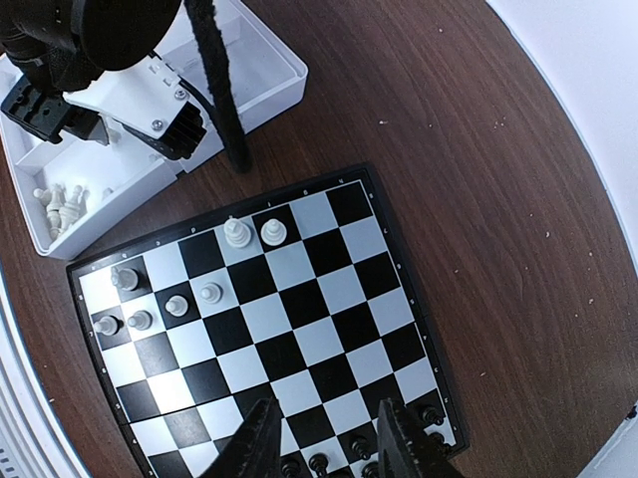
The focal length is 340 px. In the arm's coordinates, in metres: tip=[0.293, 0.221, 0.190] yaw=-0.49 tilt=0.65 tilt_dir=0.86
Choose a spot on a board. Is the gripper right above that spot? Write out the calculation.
Board: at (317, 326)
Where the gripper would land: (294, 353)
Gap right in the image ~ 0.018 m
Gap up in the image ~ 0.021 m
Image right, in the arm's axes = (cos(yaw), sin(yaw)) = (cos(-0.49), sin(-0.49)) = (0.882, -0.471)
Image up, in the arm's axes = (-sin(yaw), cos(yaw)) = (0.471, 0.882)
Move = gap right * image right + gap up * image up = 0.018 * (0.882, -0.471) + 0.021 * (0.471, 0.882) = (0.026, 0.010) m
New position = tip + move = (0.293, 0.221) + (0.026, 0.010) = (0.319, 0.231) m
Length of the move = sqrt(0.026**2 + 0.010**2) = 0.028 m
Lined up (within 0.02 m)? 0.028 >= 0.02, so no
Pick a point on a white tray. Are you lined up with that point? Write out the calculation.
White tray: at (269, 75)
Where the gripper would land: (294, 353)
Gap right in the image ~ -0.026 m
Gap up in the image ~ 0.253 m
Image right, in the arm's axes = (cos(yaw), sin(yaw)) = (cos(-0.49), sin(-0.49)) = (0.882, -0.471)
Image up, in the arm's axes = (-sin(yaw), cos(yaw)) = (0.471, 0.882)
Move = gap right * image right + gap up * image up = -0.026 * (0.882, -0.471) + 0.253 * (0.471, 0.882) = (0.096, 0.235) m
New position = tip + move = (0.293, 0.221) + (0.096, 0.235) = (0.389, 0.456) m
Length of the move = sqrt(0.096**2 + 0.235**2) = 0.254 m
Lined up (within 0.02 m)? 0.254 >= 0.02, so no
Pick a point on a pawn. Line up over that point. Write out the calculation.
Pawn: at (141, 321)
Where the gripper would land: (294, 353)
Gap right in the image ~ -0.119 m
Gap up in the image ~ 0.021 m
Image right, in the arm's axes = (cos(yaw), sin(yaw)) = (cos(-0.49), sin(-0.49)) = (0.882, -0.471)
Image up, in the arm's axes = (-sin(yaw), cos(yaw)) = (0.471, 0.882)
Move = gap right * image right + gap up * image up = -0.119 * (0.882, -0.471) + 0.021 * (0.471, 0.882) = (-0.095, 0.075) m
New position = tip + move = (0.293, 0.221) + (-0.095, 0.075) = (0.198, 0.296) m
Length of the move = sqrt((-0.095)**2 + 0.075**2) = 0.121 m
Lined up before moving (within 0.02 m)? 0.121 >= 0.02, so no
